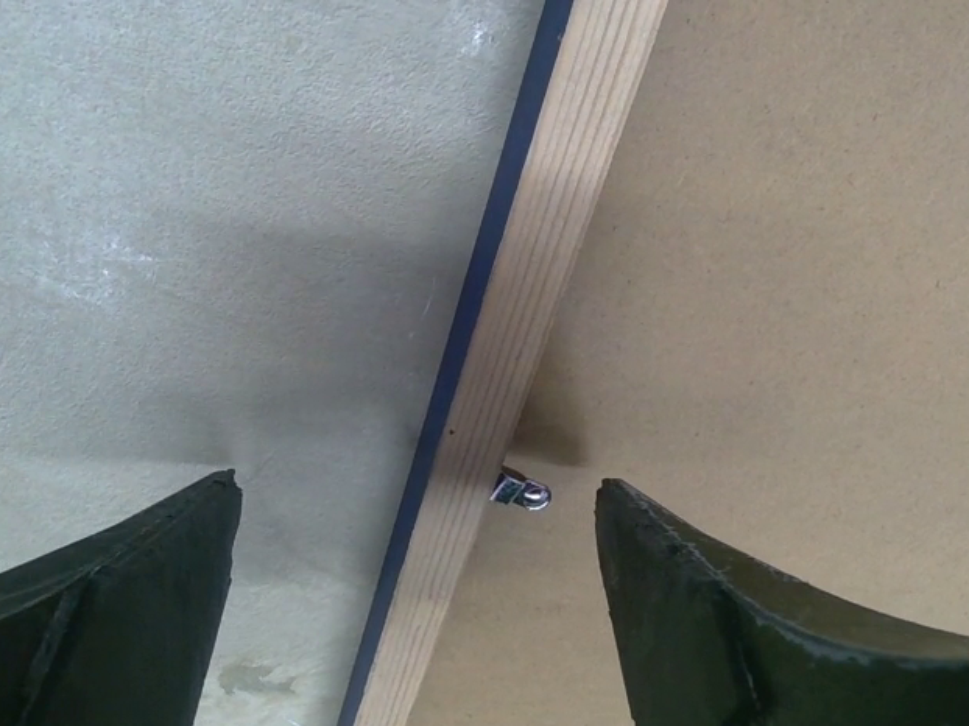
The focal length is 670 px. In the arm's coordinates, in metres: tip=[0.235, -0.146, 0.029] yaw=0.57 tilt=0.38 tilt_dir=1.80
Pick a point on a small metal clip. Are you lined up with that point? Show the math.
Small metal clip: pixel (519, 491)
Where the gripper would land: (415, 468)
Gap right in the image: about 0.025 m
Gap up in the image: about -0.010 m
Image right, in the arm's axes = (cos(yaw), sin(yaw)) = (cos(0.57), sin(0.57)) = (0.842, 0.540)
Image up, in the arm's axes = (-sin(yaw), cos(yaw)) = (-0.540, 0.842)
Move = gap right * image right + gap up * image up = 0.025 * (0.842, 0.540) + (-0.010) * (-0.540, 0.842) = (0.026, 0.005) m
Goal = tip + move = (0.235, -0.146) + (0.026, 0.005) = (0.261, -0.141) m
Distance to move = sqrt(0.026^2 + 0.005^2) = 0.026 m
Lined up (within 0.02 m)? 0.026 >= 0.02, so no
